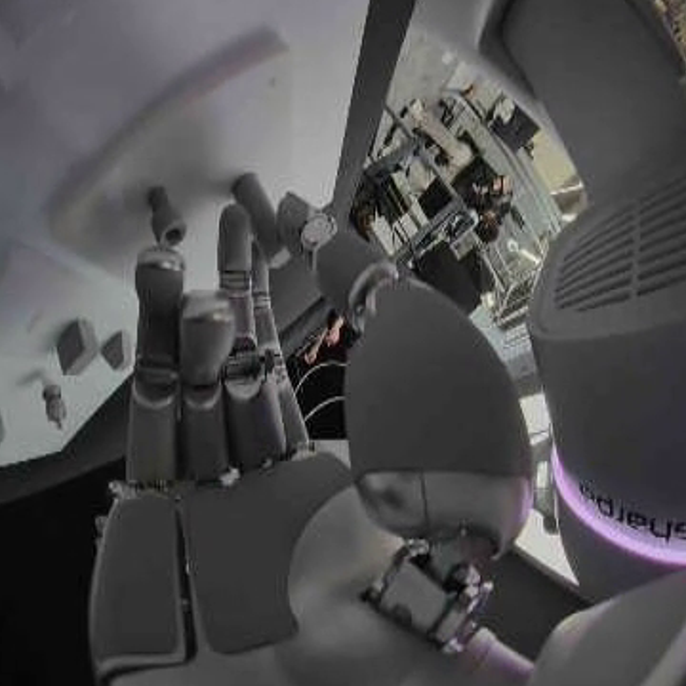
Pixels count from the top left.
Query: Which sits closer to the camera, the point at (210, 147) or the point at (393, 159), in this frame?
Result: The point at (210, 147)
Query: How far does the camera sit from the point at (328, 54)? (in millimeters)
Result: 93 mm
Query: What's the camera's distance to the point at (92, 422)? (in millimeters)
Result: 198 mm
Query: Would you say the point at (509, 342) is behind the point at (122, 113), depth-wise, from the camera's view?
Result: Yes
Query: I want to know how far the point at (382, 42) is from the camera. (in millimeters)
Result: 109 mm
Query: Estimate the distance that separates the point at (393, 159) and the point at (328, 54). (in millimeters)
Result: 1196 mm
